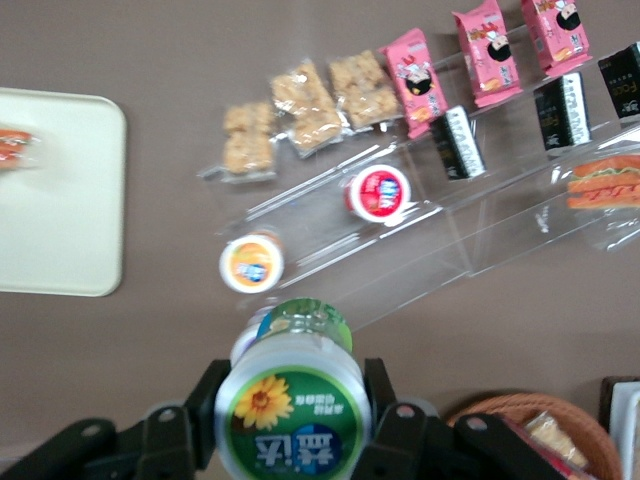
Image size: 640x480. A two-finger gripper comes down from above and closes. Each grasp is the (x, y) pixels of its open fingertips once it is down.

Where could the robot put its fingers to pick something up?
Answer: [[367, 159], [382, 230]]

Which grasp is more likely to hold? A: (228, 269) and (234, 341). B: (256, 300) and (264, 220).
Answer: B

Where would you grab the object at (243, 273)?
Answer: [[228, 234], [282, 287]]

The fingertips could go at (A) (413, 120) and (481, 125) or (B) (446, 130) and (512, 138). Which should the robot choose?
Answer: A

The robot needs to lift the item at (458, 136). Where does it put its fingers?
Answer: [[423, 141], [483, 151]]

